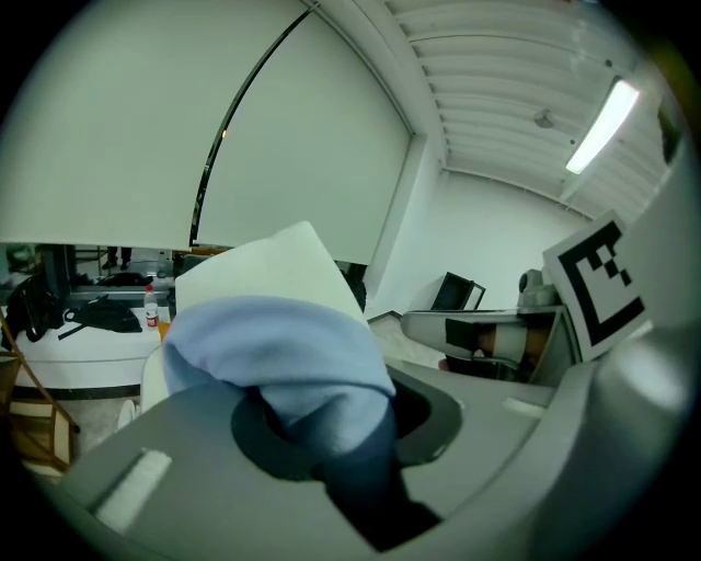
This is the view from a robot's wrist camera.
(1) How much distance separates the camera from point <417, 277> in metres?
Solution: 2.64 metres
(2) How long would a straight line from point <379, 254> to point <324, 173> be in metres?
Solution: 1.15 metres
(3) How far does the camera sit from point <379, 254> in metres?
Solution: 1.96 metres
